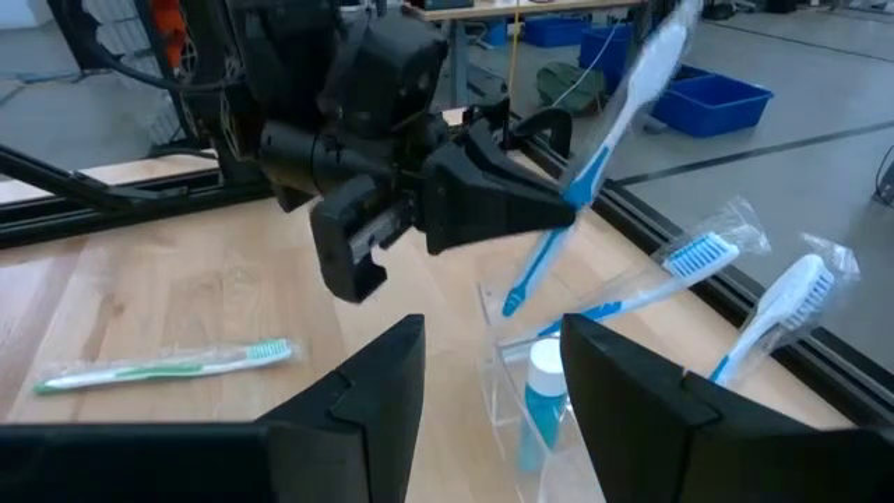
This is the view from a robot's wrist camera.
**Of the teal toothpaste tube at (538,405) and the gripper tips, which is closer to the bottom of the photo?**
the teal toothpaste tube at (538,405)

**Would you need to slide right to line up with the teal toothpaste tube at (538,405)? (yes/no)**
yes

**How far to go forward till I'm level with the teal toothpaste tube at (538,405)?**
approx. 95 mm

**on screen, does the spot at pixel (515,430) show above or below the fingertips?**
below

